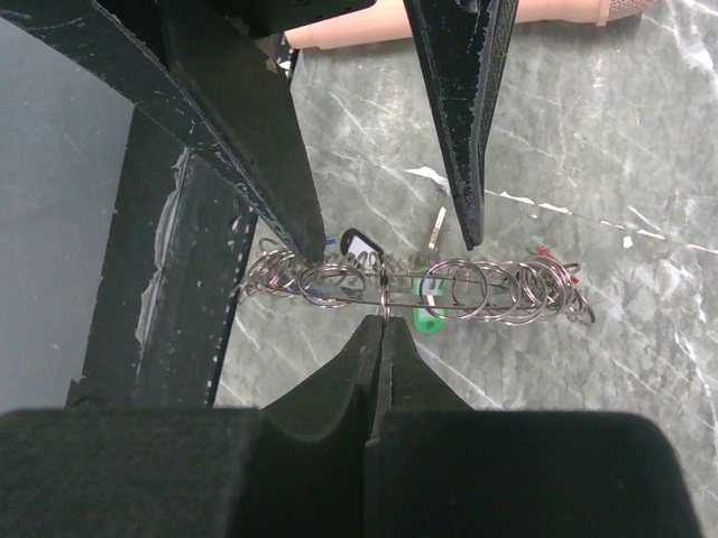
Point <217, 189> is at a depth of 0.38 m.
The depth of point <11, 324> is 0.44 m.
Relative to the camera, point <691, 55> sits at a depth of 0.28 m.
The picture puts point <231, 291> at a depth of 0.38 m.
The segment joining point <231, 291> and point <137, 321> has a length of 0.09 m.
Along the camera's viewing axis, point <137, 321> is 0.40 m out.
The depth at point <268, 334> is 0.38 m.
